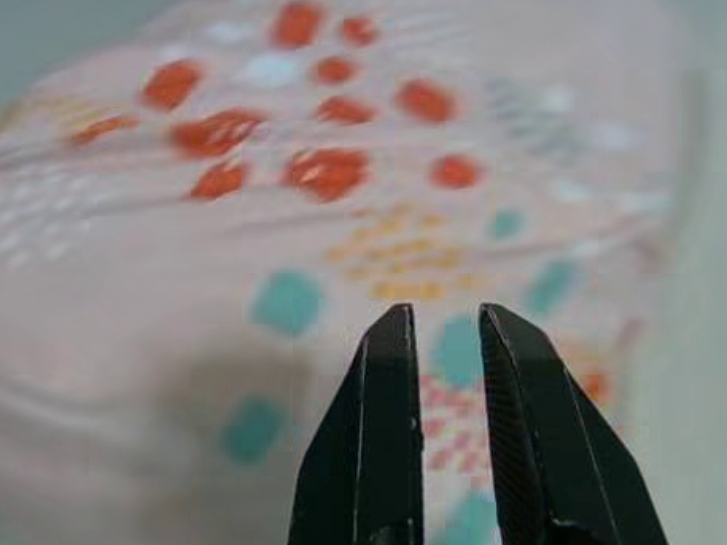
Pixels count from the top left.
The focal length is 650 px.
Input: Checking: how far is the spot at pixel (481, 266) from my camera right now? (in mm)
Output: 253
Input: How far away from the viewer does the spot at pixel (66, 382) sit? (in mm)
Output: 249
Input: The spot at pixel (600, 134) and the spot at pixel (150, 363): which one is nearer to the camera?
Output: spot at pixel (150, 363)
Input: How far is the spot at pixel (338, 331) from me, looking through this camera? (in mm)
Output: 239
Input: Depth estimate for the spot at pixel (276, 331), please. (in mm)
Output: 240
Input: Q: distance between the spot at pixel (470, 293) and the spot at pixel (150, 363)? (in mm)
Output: 121
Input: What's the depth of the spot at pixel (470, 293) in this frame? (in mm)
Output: 248
